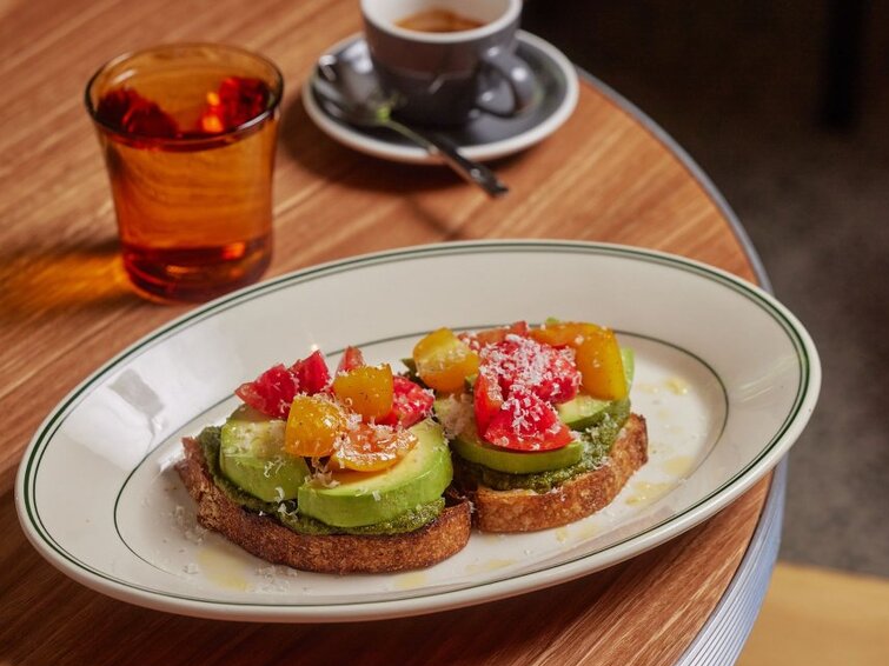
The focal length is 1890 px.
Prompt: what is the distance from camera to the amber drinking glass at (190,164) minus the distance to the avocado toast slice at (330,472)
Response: 0.117 m

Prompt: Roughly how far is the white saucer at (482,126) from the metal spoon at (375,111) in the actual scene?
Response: 0.052 m

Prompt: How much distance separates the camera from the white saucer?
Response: 0.896 m

